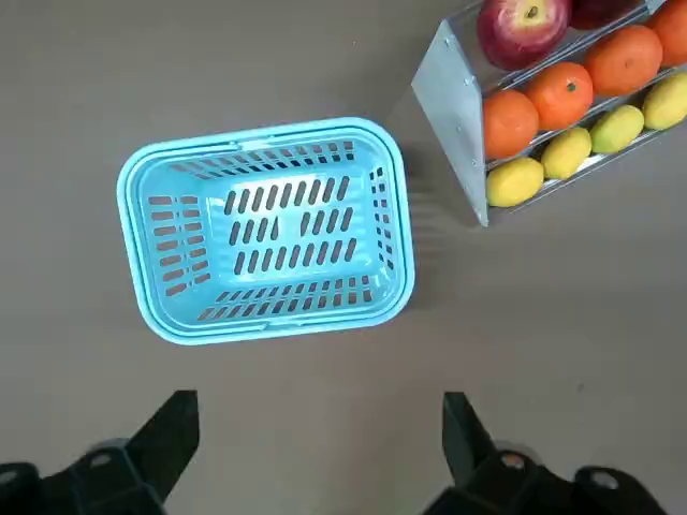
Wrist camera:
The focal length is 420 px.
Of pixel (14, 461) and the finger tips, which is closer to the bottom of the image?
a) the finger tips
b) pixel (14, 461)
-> b) pixel (14, 461)
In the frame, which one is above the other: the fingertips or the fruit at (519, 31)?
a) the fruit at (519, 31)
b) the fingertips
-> a) the fruit at (519, 31)
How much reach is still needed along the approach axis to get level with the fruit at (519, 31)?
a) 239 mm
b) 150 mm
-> a) 239 mm
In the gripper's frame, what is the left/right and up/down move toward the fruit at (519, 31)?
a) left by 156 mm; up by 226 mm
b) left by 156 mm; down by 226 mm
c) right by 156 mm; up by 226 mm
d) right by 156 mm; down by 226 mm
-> c) right by 156 mm; up by 226 mm
